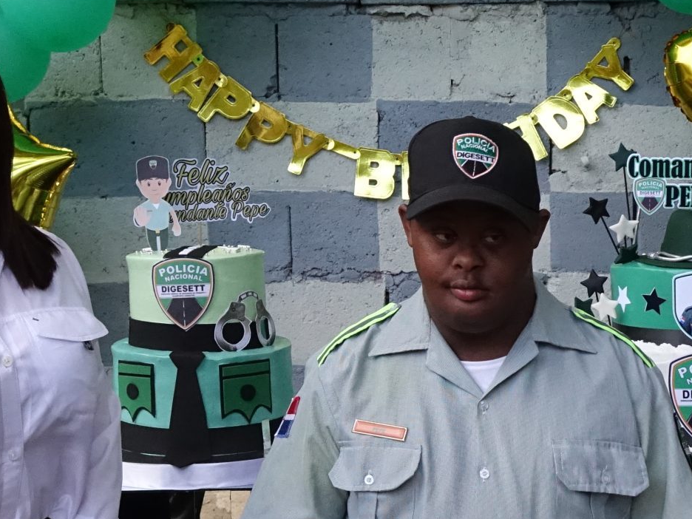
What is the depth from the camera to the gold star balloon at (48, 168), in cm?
325.6
